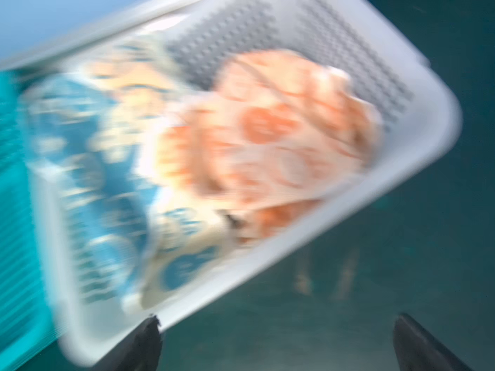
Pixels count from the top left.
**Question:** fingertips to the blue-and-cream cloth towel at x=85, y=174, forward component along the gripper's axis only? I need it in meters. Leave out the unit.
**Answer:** 0.163

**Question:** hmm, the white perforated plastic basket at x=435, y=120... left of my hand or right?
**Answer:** right

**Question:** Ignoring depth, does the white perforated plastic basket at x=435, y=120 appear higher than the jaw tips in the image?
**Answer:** yes

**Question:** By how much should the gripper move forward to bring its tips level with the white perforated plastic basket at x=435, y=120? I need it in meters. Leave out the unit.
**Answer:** 0.117

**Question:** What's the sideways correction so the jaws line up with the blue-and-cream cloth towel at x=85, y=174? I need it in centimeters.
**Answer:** left by 18.3

